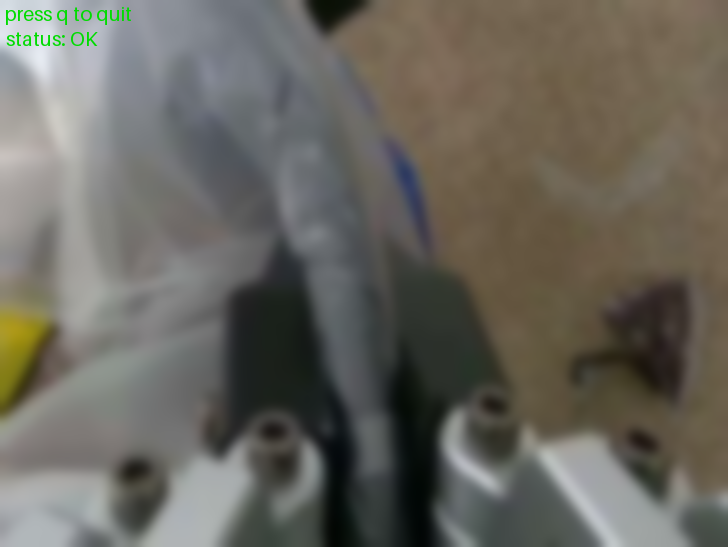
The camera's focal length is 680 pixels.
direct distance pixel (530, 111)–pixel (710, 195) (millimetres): 103
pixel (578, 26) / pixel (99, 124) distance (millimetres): 360
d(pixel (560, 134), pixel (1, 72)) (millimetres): 344
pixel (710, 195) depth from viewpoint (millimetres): 379
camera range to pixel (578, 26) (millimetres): 428
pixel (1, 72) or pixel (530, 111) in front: pixel (1, 72)
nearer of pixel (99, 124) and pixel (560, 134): pixel (99, 124)
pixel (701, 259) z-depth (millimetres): 375
